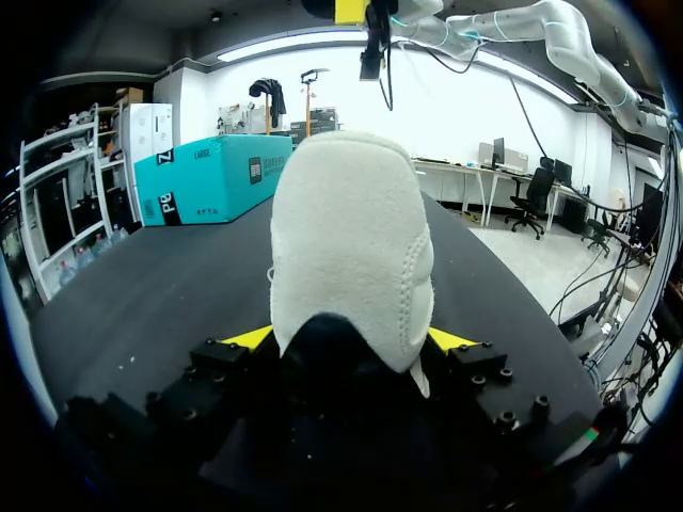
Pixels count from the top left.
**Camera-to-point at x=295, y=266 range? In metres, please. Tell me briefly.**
The point at x=295, y=266 sits about 0.07 meters away.

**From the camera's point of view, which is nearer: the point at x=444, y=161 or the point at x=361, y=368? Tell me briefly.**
The point at x=361, y=368, it seems.

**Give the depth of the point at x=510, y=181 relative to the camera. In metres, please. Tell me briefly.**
That's 2.69 meters.

